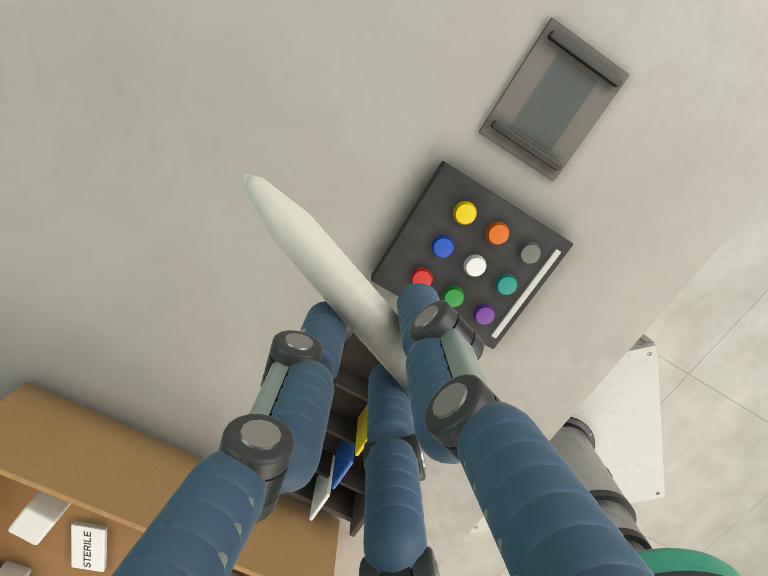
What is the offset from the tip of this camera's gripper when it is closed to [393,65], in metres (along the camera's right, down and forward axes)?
(0.012, -0.257, 0.320)

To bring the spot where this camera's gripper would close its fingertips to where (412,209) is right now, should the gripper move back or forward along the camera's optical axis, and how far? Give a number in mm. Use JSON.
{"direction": "forward", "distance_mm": 366}

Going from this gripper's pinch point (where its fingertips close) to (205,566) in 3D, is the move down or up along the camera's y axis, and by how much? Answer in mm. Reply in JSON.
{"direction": "down", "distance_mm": 20}

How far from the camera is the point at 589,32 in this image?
47.6 cm

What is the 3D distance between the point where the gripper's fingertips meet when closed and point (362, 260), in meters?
0.40

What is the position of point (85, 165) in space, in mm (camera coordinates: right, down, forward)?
(-338, -139, 520)

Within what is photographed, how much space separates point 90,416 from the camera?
62.2 centimetres

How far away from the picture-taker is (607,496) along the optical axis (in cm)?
94.0

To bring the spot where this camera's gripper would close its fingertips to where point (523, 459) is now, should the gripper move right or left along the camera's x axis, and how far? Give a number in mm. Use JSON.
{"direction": "right", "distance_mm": 24}

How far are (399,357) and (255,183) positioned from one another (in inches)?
3.03

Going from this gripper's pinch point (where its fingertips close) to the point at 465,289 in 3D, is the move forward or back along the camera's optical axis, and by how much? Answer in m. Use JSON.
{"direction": "forward", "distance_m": 0.385}

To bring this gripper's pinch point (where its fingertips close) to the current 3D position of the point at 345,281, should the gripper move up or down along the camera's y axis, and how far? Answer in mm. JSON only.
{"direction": "up", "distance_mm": 24}

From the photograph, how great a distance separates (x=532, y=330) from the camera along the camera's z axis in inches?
23.38

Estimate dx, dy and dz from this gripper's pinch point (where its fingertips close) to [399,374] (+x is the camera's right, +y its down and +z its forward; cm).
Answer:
(0.8, 0.8, -0.4)

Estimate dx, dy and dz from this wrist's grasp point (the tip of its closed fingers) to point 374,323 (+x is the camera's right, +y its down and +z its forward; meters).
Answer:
(-0.001, -0.010, -0.008)

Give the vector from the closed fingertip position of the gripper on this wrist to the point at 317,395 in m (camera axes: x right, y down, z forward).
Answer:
(-0.015, 0.005, -0.049)

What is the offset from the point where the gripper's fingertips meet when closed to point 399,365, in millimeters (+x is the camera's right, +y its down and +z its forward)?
(8, 5, -6)

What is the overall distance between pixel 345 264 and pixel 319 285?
0.038 feet

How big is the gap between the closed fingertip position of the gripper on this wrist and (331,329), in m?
0.02
